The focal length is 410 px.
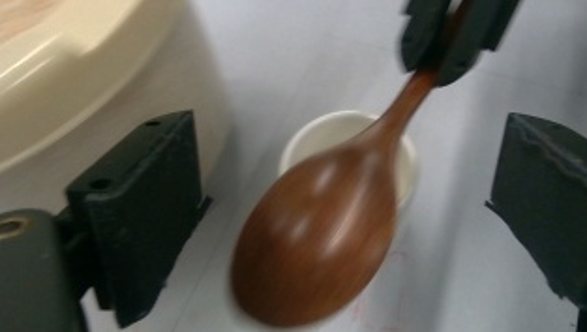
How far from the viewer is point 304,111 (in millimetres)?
291

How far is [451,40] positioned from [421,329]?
14.9cm

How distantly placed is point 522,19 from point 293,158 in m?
0.23

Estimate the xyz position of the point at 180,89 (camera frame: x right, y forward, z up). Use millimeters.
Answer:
(-53, 198, 36)

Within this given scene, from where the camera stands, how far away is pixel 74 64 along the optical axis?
5.30 inches

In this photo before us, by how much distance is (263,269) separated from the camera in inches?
4.24

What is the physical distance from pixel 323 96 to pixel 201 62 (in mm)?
102

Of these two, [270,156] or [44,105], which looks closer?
[44,105]

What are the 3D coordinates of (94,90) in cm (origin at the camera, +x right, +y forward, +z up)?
(-6.7, 14.2, 2.5)

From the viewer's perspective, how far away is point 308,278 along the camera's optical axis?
105 millimetres

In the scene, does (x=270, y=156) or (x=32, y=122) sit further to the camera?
(x=270, y=156)

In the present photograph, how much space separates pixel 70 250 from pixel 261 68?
26.0cm

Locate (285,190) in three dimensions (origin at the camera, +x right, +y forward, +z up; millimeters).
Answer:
(-2, 119, -7)

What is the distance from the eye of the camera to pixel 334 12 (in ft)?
1.09

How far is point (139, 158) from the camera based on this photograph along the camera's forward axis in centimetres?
8.4

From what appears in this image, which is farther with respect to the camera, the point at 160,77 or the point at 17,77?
the point at 160,77

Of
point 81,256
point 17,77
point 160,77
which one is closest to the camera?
point 81,256

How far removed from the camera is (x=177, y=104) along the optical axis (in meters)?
0.20

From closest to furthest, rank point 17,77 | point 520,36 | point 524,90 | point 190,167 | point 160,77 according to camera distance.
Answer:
point 190,167
point 17,77
point 160,77
point 524,90
point 520,36

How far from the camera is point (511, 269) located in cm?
21.6

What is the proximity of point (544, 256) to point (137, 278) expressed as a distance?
84 mm

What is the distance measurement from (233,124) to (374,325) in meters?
0.17

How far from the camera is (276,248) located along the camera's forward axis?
107 mm
